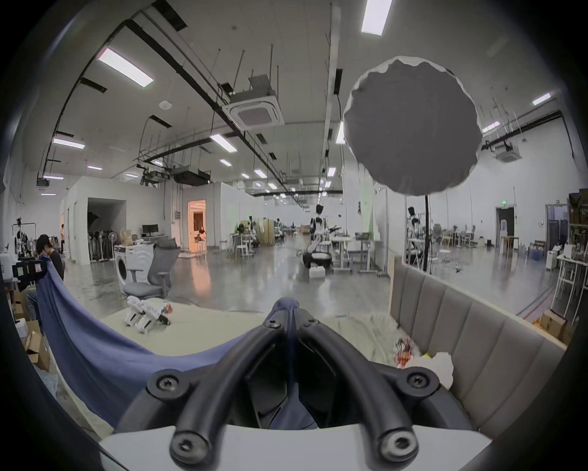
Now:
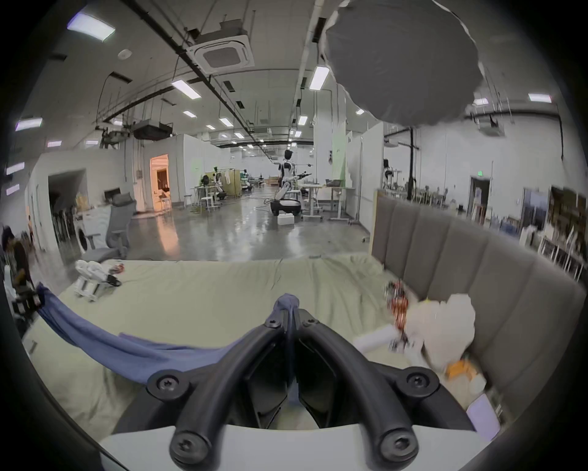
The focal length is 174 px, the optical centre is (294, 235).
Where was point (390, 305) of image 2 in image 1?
[396, 358]
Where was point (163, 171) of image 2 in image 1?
[200, 214]
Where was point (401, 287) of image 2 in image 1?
[408, 343]
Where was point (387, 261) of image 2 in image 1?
[401, 320]
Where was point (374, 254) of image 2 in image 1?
[391, 313]
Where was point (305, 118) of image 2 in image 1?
[334, 169]
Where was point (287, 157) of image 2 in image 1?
[318, 211]
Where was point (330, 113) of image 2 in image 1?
[356, 164]
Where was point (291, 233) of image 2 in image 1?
[321, 286]
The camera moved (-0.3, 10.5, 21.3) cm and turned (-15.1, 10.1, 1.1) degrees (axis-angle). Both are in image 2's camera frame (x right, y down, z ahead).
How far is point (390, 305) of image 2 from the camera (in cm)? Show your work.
Same point in image 1: (396, 358)
Lens distortion: too large to triangulate
Estimated depth ≈ 54.2 cm
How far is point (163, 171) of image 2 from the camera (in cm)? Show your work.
Same point in image 1: (200, 214)
Lens distortion: too large to triangulate
Estimated depth ≈ 558.6 cm
